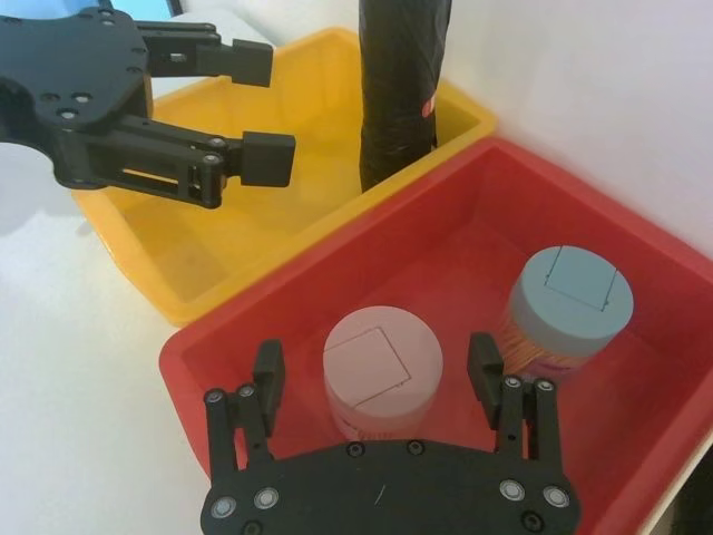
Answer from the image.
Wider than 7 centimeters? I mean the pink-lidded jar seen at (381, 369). No
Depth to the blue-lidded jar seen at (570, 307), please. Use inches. It's about 7.6 inches away.
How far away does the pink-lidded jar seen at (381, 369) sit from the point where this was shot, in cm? It's roughly 17.7 centimeters from the lens.
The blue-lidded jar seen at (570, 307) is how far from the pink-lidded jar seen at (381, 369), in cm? Around 8.9 centimeters.
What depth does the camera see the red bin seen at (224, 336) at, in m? The camera is 0.211 meters from the red bin seen at (224, 336).
